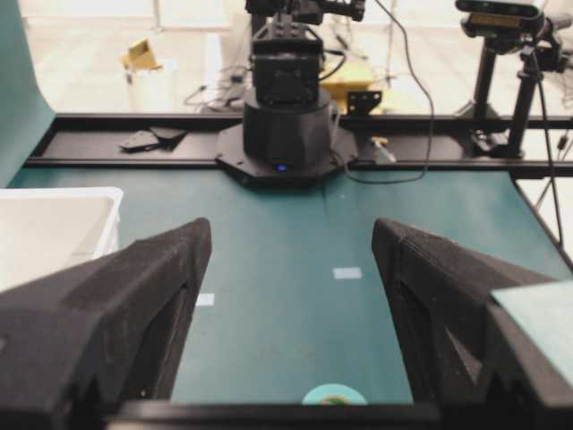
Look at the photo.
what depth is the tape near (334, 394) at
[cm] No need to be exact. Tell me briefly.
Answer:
The tape near (334, 394) is at a depth of 46 centimeters.
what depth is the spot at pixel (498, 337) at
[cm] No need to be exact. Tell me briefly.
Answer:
The spot at pixel (498, 337) is at a depth of 9 centimeters.
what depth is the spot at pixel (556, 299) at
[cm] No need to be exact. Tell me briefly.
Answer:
The spot at pixel (556, 299) is at a depth of 10 centimeters.
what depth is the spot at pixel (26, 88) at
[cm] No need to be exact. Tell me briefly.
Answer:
The spot at pixel (26, 88) is at a depth of 87 centimeters.
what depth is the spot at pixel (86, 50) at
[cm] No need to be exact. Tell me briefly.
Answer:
The spot at pixel (86, 50) is at a depth of 408 centimeters.
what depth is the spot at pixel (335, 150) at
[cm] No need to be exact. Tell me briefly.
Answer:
The spot at pixel (335, 150) is at a depth of 83 centimeters.
